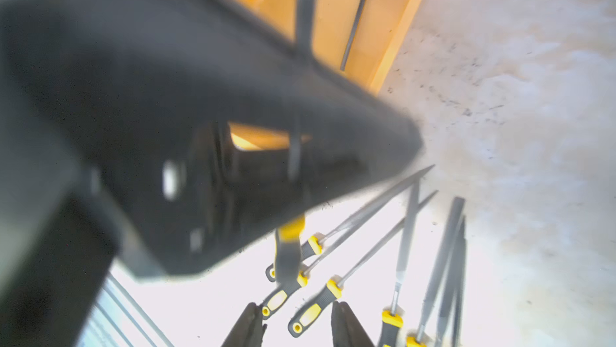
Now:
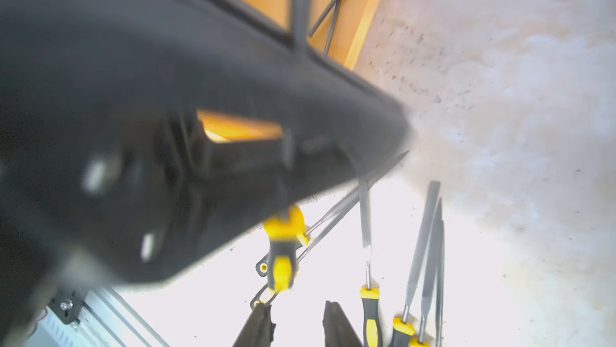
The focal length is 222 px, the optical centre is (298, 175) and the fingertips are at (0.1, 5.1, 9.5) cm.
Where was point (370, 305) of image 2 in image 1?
[390, 331]
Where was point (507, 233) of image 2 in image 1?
[535, 258]
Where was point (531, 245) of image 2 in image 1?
[560, 272]
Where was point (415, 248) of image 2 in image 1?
[434, 265]
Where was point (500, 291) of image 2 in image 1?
[523, 318]
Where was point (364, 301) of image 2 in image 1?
[384, 325]
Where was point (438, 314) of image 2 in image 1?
[454, 337]
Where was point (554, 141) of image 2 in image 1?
[592, 165]
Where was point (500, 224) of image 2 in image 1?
[527, 248]
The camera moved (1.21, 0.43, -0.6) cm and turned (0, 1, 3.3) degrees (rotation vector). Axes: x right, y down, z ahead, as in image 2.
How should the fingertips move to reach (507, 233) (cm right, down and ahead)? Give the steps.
Match in image 1: (535, 258)
Lens distortion: small
With the camera's turn undone = (535, 258) rotated by (0, -1, -3.3) degrees = (531, 243)
Shift in x = 531 − 507 = 24 px
Pixels from centre = 531 − 298 = 233 px
Depth = (focal length × move right − pixels from centre × move ahead) ÷ shift = (222 × 1.21 − 233 × (-0.6)) ÷ 24 = (268.62 − (-139.8)) ÷ 24 = 408.42 ÷ 24 = 17.0 cm
Right of the camera ≈ 16.1 cm
Down from the camera ≈ 4.1 cm
Offset = (right, down, depth) − fingertips = (16.1, 4.1, 17.0) − (0.1, 5.1, 9.5) = (16.0, -1.0, 7.5) cm
Between the fingers? no
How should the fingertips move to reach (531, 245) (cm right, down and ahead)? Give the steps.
Match in image 1: (560, 272)
Lens distortion: small
With the camera's turn undone = (560, 272) rotated by (0, -1, -3.3) degrees = (556, 255)
Shift in x = 556 − 531 = 25 px
Pixels from centre = 556 − 298 = 258 px
Depth = (focal length × move right − pixels from centre × move ahead) ÷ shift = (222 × 1.21 − 258 × (-0.6)) ÷ 25 = (268.62 − (-154.8)) ÷ 25 = 423.42 ÷ 25 = 16.9 cm
Right of the camera ≈ 17.8 cm
Down from the camera ≈ 4.9 cm
Offset = (right, down, depth) − fingertips = (17.8, 4.9, 16.9) − (0.1, 5.1, 9.5) = (17.7, -0.2, 7.4) cm
Between the fingers? no
